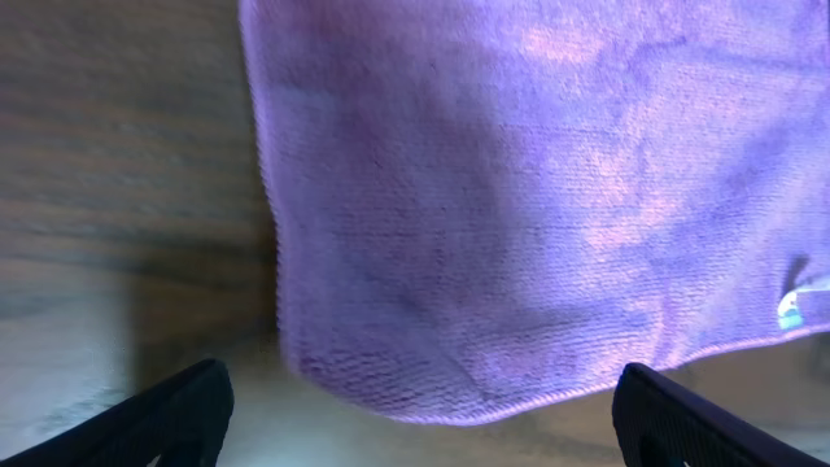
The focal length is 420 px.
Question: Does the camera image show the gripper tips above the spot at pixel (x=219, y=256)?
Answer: no

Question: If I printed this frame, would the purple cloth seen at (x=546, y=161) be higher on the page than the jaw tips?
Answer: yes

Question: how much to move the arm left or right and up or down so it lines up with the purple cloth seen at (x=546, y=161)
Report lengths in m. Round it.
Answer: right 0.05 metres, up 0.03 metres

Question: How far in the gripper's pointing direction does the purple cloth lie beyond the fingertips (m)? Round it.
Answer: approximately 0.08 metres

